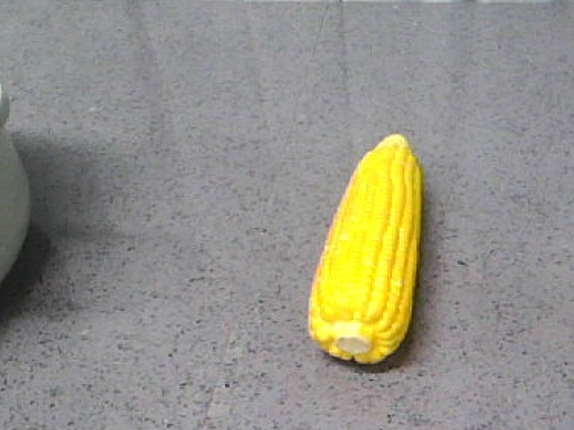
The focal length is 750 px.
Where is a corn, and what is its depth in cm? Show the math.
Location: (360, 302)
Endpoints: (326, 242), (417, 253)
Span in pixels = √((417 - 326)² + (253 - 242)²) = 92 px
True span ≈ 4.8 cm
Depth = focal length × true span / span in pixels = 750 × 4.8 / 92 = 39.1 cm
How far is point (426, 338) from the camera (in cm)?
39.5
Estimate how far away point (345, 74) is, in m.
0.603
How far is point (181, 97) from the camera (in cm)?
58.5
